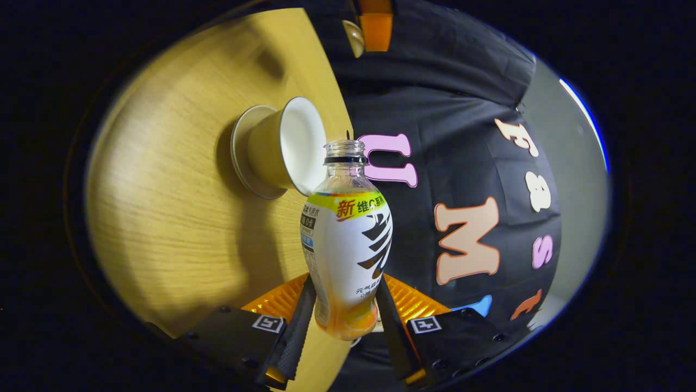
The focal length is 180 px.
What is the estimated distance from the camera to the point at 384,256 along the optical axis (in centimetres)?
10.3

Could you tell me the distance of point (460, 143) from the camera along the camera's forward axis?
0.681 metres

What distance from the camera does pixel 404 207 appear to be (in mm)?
698

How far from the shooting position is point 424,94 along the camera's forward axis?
707mm

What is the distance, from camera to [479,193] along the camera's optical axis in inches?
24.62

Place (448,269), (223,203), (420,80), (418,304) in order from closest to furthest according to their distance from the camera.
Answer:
(418,304) < (223,203) < (448,269) < (420,80)

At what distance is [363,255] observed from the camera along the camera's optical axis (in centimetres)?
9.0

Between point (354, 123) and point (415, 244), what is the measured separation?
0.695 meters

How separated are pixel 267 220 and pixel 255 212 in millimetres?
20

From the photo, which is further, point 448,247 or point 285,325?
point 448,247

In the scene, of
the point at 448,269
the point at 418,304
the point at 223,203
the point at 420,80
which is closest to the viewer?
the point at 418,304

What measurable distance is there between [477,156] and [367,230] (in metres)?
0.870

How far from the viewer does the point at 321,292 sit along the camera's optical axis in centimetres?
10.7

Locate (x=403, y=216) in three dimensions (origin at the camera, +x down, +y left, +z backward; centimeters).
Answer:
(7.5, -21.8, -69.0)

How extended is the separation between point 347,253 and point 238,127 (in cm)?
13.1

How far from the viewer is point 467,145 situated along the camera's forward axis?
26.50 inches

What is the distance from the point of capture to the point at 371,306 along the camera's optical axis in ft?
0.374

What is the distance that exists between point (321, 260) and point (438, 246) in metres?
0.663

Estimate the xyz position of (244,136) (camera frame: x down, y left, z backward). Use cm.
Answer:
(-5.9, 8.6, -11.5)

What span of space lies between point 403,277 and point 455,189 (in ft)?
1.548

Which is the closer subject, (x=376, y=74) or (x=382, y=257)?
(x=382, y=257)

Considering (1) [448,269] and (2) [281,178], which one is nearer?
(2) [281,178]

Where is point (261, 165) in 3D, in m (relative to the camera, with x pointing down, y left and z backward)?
(-0.030, 0.065, -0.116)
